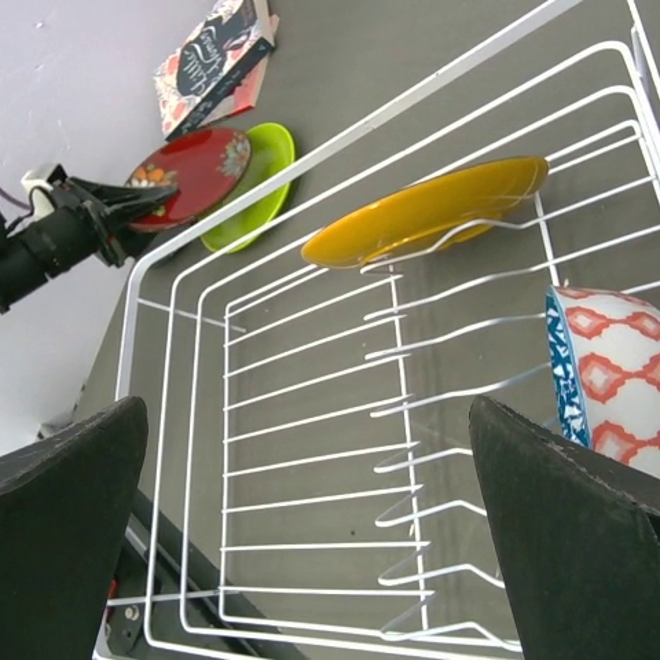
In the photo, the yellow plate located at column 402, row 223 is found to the right of the gripper.
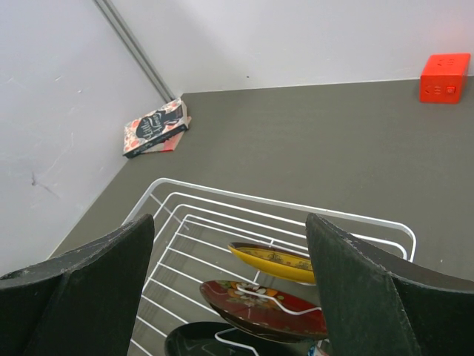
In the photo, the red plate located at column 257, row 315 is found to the right of the gripper.
